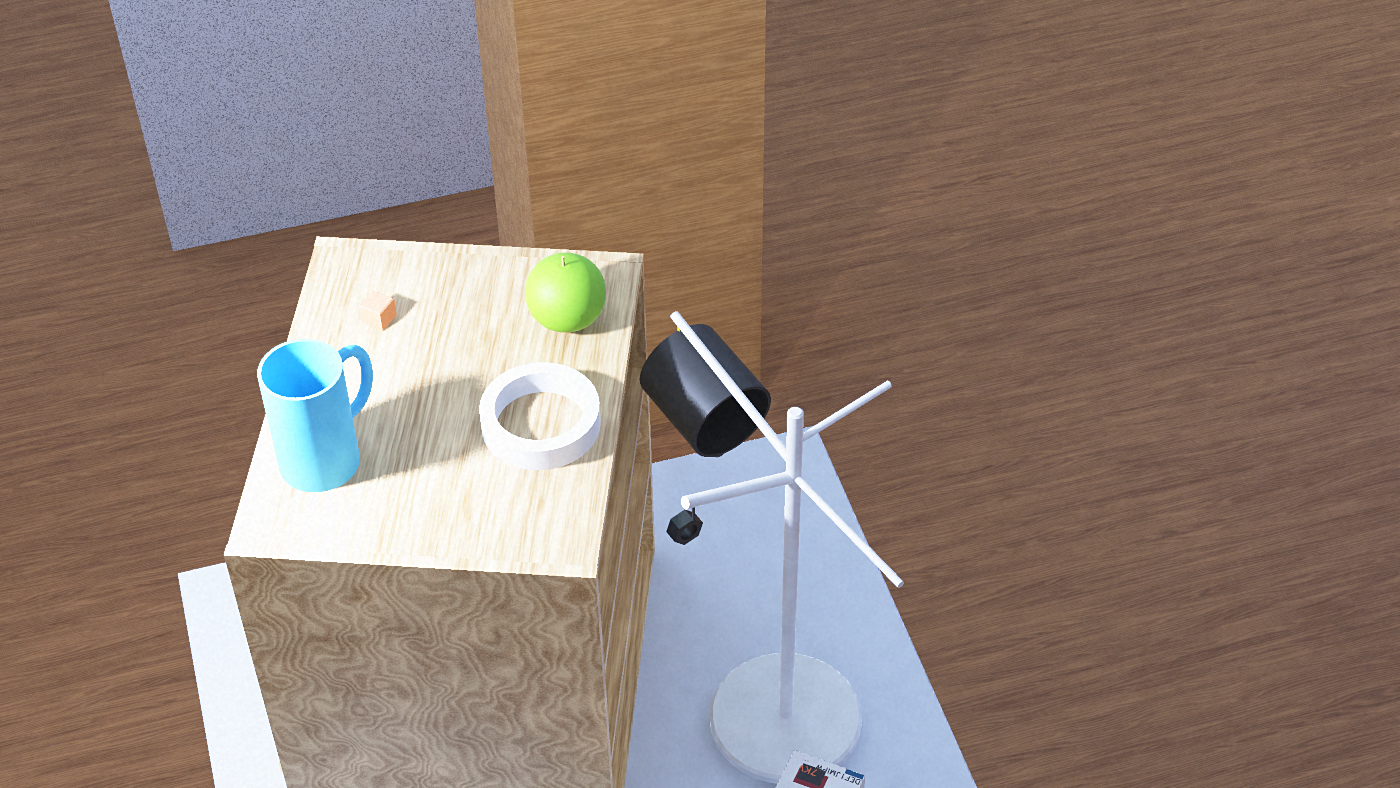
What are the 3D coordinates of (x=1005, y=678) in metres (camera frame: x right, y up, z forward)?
(0.444, -0.414, 3.222)

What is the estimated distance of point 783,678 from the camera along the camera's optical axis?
213.0 centimetres

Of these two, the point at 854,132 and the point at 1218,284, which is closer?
the point at 1218,284

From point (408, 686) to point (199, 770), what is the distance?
1.335 meters

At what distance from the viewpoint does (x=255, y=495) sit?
6.017 ft

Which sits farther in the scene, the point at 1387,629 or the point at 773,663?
the point at 1387,629

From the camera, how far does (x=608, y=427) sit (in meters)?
1.881

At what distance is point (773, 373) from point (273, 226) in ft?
3.055

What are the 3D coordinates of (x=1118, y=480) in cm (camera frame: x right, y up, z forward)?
(65.6, -13.6, 347.3)

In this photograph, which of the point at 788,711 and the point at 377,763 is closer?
the point at 377,763

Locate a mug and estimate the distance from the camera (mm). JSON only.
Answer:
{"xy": [317, 419], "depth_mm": 1773}

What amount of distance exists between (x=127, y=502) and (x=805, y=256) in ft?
3.954

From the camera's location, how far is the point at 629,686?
221.0 cm

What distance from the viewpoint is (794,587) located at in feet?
6.642

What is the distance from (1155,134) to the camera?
4.026 meters

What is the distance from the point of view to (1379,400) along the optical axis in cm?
358.2

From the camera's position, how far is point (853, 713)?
2.182 metres

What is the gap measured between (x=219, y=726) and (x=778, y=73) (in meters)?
2.255
